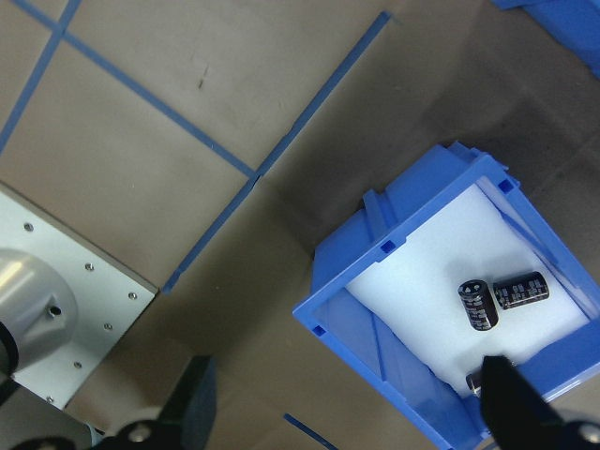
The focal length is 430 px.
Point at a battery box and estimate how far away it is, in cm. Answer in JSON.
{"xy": [394, 239], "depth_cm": 33.7}
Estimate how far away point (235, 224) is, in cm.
48.9
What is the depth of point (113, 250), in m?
0.509
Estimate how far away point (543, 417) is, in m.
0.104
